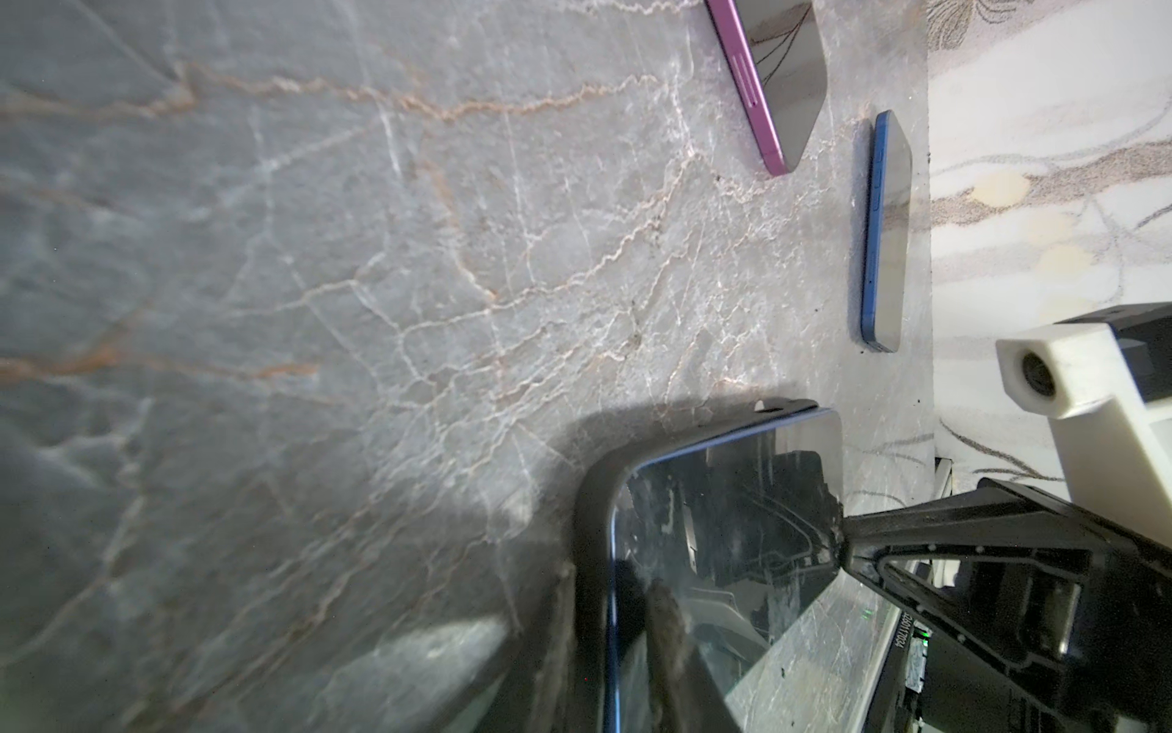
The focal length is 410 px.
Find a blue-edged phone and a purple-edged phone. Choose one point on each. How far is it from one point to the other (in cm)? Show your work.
Blue-edged phone: pixel (885, 270), depth ≈ 27.4 cm
Purple-edged phone: pixel (766, 32), depth ≈ 15.0 cm
Difference across the image ≈ 14.1 cm
Depth difference = 27.4 − 15.0 = 12.4 cm
Distance = √(difference across the image² + depth difference²) = √(14.1² + 12.4²) = 18.8 cm
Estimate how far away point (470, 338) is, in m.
0.082
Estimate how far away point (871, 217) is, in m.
0.268
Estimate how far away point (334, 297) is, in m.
0.066
